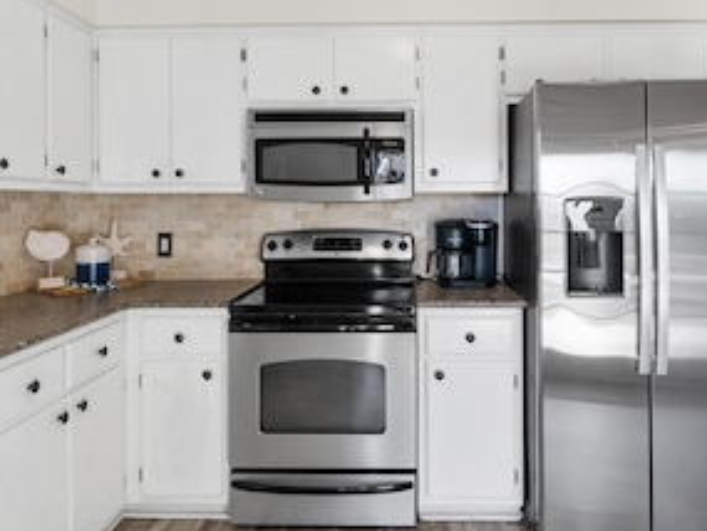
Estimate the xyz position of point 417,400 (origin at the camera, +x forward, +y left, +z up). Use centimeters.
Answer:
(260, -28, -54)

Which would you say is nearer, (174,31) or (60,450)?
(60,450)

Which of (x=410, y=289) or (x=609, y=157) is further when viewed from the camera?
(x=410, y=289)

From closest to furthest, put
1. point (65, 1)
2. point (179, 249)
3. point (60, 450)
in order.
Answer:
point (60, 450), point (65, 1), point (179, 249)

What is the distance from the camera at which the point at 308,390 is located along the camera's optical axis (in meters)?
2.60

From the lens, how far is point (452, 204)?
3.13 m

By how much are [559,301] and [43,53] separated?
7.52 feet

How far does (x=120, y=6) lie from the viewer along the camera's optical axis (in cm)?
294

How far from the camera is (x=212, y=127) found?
295 centimetres

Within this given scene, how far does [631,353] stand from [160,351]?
1.89 metres

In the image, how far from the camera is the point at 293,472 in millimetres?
2638

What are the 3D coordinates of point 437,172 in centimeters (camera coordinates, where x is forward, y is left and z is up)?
(285, -41, 45)

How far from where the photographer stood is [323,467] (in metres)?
2.62

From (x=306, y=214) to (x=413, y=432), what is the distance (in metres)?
1.24

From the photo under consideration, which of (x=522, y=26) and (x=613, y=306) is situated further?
(x=522, y=26)

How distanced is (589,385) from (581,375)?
0.15 feet

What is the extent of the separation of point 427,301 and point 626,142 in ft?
3.29

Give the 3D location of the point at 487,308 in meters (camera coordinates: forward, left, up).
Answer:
(2.55, -0.57, -0.17)

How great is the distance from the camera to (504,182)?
284cm

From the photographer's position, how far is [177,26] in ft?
9.58

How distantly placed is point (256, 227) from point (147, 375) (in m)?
0.93

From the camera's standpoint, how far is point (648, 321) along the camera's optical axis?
226 cm

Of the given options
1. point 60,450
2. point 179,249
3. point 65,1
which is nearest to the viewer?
point 60,450
